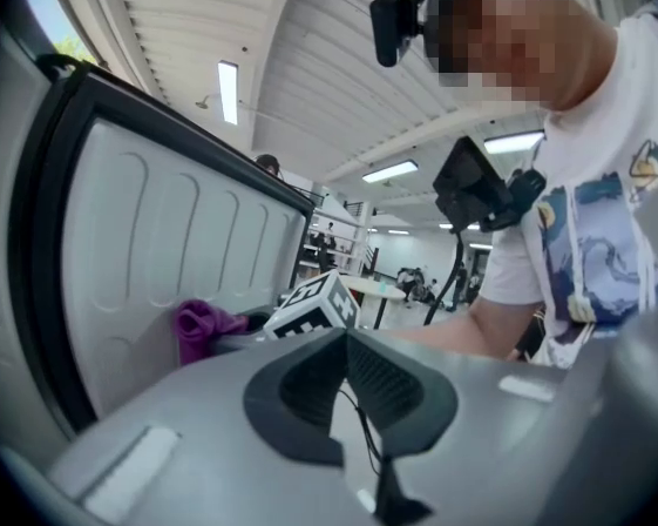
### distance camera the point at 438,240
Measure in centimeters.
393.0 cm from the camera.

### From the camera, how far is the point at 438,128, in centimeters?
It's 139.1 cm away.

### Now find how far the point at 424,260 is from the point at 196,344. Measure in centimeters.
Close to 466.7 cm.

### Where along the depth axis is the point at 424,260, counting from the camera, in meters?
Somewhere near 4.083 m.

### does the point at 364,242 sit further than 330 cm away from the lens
yes

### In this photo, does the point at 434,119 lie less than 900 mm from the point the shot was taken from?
no

